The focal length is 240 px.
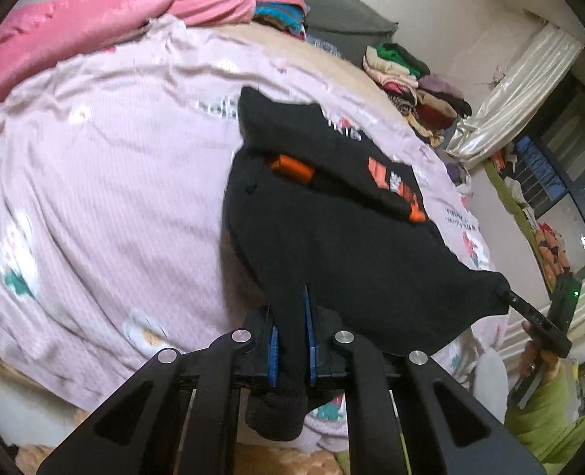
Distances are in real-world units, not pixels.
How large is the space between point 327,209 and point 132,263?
212 mm

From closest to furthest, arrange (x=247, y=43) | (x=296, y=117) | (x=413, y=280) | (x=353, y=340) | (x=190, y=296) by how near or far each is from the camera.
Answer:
1. (x=353, y=340)
2. (x=190, y=296)
3. (x=413, y=280)
4. (x=296, y=117)
5. (x=247, y=43)

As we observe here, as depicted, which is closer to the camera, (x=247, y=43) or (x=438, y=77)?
(x=247, y=43)

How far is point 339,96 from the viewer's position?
618 millimetres

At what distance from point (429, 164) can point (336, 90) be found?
42.7 centimetres

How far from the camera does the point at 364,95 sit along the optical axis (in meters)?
0.925

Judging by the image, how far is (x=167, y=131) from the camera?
0.227 m

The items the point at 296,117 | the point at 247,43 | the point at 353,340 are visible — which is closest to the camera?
the point at 353,340

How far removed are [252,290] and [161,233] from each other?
82 millimetres

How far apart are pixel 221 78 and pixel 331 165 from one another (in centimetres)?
24.7

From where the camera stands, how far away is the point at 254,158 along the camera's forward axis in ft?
0.835

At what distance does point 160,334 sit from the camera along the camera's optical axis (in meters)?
0.128

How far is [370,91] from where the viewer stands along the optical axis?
3.600ft

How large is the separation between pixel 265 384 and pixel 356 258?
0.199 m

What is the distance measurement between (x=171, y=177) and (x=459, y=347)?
1.650 ft

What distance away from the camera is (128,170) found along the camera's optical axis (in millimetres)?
176

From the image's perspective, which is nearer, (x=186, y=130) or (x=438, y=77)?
(x=186, y=130)

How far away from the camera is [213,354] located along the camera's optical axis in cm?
6.8

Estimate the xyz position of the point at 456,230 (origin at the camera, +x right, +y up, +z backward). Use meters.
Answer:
(0.430, 0.015, -0.518)

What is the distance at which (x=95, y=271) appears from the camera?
119 millimetres

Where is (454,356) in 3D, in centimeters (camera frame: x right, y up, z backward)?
(27.3, -20.3, -29.8)

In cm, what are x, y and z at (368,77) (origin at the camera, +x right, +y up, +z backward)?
(59.1, 123.2, -147.3)

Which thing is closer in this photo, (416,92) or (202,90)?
(202,90)
